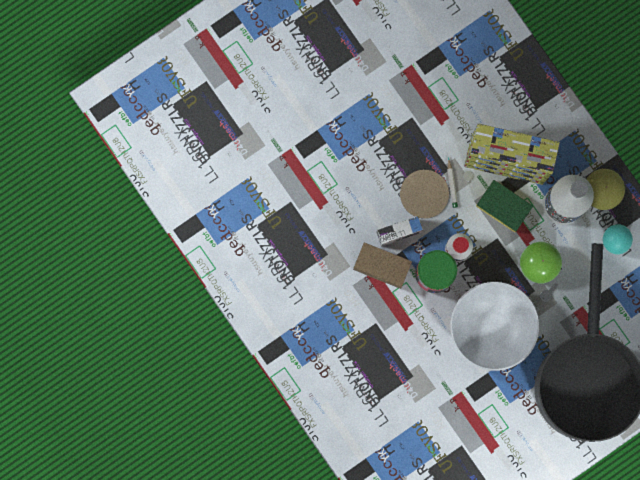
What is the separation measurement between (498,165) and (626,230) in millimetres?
287

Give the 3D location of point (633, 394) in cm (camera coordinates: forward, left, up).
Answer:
(487.6, -59.2, -29.2)

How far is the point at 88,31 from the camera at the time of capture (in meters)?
5.557

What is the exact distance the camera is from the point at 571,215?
472.0 centimetres

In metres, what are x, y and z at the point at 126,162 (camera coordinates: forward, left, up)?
(4.912, 0.368, 0.148)

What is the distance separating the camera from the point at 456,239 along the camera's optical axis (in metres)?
4.801

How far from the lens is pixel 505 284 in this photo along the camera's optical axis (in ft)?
15.851

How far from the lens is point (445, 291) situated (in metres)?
4.895

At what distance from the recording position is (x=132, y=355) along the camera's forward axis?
5499 millimetres

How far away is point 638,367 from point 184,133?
0.965 metres

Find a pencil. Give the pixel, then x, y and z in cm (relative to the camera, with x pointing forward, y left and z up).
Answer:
[452, 185], at (490.2, -25.2, 10.4)

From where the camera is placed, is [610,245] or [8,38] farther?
[8,38]

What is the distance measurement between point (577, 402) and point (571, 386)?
1.27 inches

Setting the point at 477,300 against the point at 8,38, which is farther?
the point at 8,38

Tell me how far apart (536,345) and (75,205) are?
3.817 ft

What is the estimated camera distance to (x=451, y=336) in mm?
4887

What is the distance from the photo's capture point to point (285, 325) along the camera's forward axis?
4888 mm

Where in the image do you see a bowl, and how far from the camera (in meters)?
(494, 326), 4.885 meters
